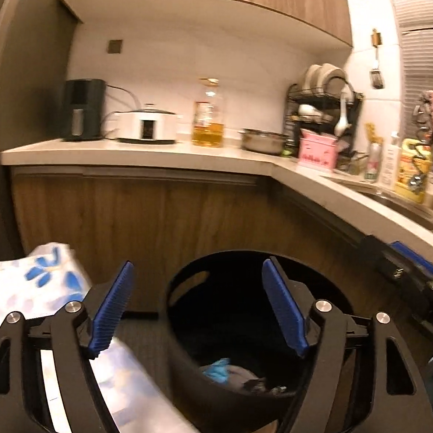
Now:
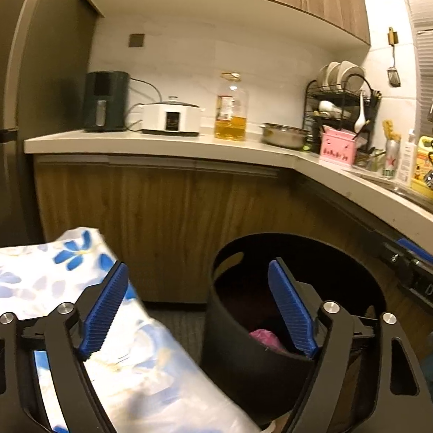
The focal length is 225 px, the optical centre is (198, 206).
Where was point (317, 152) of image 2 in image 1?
[297, 157]
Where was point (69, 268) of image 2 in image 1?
[39, 285]
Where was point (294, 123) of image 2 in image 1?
[274, 128]
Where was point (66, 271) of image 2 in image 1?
[36, 288]
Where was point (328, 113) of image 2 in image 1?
[308, 117]
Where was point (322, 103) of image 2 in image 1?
[302, 107]
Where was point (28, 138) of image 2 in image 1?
[5, 150]
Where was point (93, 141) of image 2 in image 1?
[69, 152]
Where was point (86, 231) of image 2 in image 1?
[56, 247]
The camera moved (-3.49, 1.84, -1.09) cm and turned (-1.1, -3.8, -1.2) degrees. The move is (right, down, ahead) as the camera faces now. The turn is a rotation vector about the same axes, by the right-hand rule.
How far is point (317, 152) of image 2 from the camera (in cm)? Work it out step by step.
In image 1: (297, 157)
Lens distortion: too large to triangulate
Depth ≈ 110.4 cm
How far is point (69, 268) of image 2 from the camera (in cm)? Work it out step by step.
In image 1: (39, 285)
Lens distortion: too large to triangulate
Depth ≈ 31.8 cm
